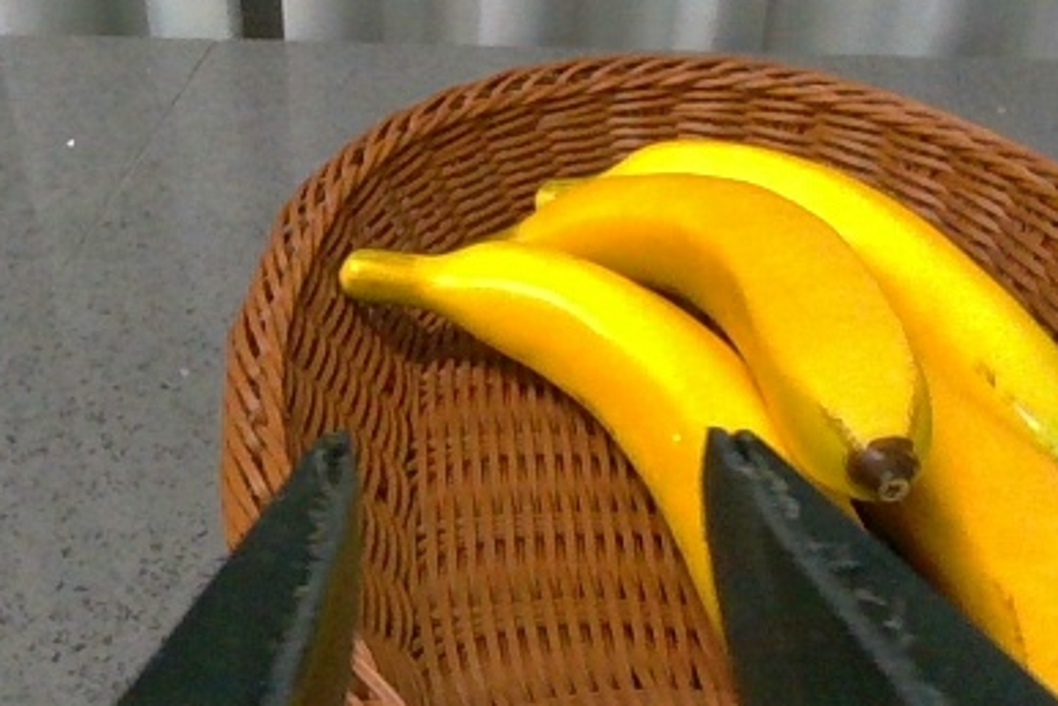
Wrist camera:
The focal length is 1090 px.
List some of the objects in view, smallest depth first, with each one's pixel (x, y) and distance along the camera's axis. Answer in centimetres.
1. yellow banana: [832, 362], 24.0 cm
2. yellow banana: [654, 376], 29.0 cm

